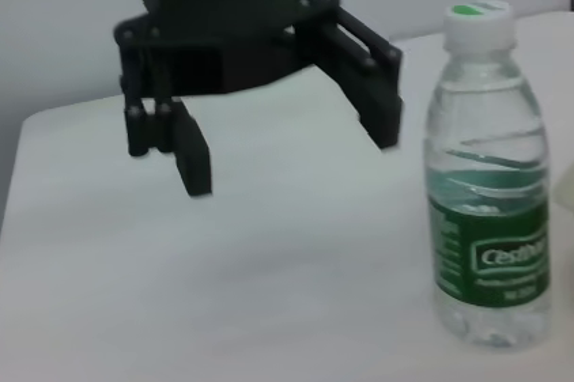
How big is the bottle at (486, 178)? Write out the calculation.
Actual size: about 17.9 cm
Opposite edges: (480, 0), (493, 347)
Apparent size = sqrt((493 - 480)^2 + (347 - 0)^2) = 347 px
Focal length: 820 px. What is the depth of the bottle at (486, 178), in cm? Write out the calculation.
Depth = focal length * actual size / apparent size = 820 * 17.9 / 347 = 42.3 cm
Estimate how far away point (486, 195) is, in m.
0.396
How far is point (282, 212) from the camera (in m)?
0.586
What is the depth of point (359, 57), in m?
0.360
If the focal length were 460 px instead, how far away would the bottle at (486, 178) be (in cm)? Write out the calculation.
Depth = focal length * actual size / apparent size = 460 * 17.9 / 347 = 23.7 cm
